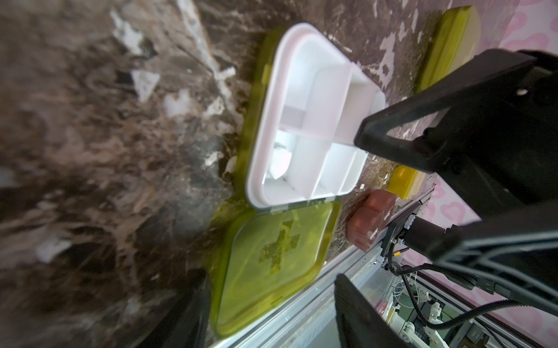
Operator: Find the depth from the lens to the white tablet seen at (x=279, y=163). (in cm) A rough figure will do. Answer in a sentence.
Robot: The depth is 9 cm.
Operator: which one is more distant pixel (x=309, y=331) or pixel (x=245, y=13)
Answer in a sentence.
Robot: The farther one is pixel (x=309, y=331).
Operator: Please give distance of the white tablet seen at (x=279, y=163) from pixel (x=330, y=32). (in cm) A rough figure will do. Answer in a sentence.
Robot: I get 6 cm.
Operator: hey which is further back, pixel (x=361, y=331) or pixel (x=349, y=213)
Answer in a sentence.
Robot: My answer is pixel (x=349, y=213).
